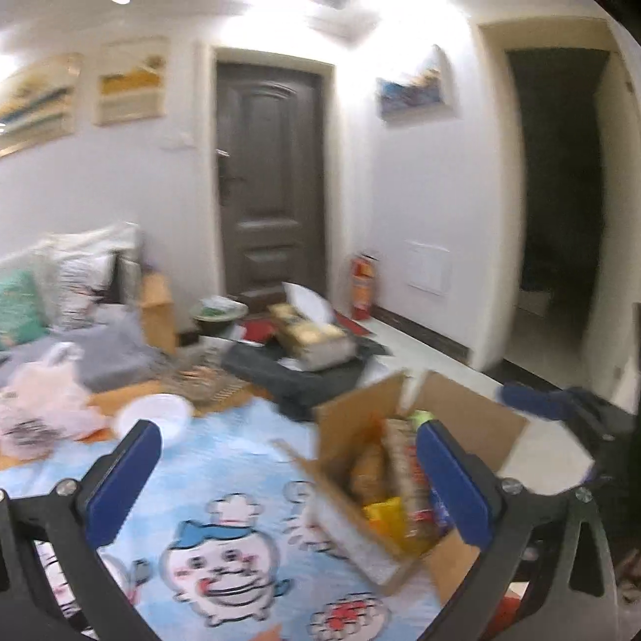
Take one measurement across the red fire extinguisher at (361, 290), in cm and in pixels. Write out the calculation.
Physical span ≈ 48.7 cm
Opposite edges: (359, 320), (364, 254)
Span in pixels = √((364 - 359)² + (320 - 254)²) = 66 px
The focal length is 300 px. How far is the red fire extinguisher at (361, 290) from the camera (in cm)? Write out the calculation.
Distance = focal length · physical span / span in pixels = 300 · 48.7 / 66 = 221.4 cm
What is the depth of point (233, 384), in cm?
61.7
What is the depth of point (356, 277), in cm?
208.5
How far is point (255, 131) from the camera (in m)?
1.75
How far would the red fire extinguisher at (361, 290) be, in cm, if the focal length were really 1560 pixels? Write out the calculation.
Distance = focal length · physical span / span in pixels = 1560 · 48.7 / 66 = 1151.1 cm
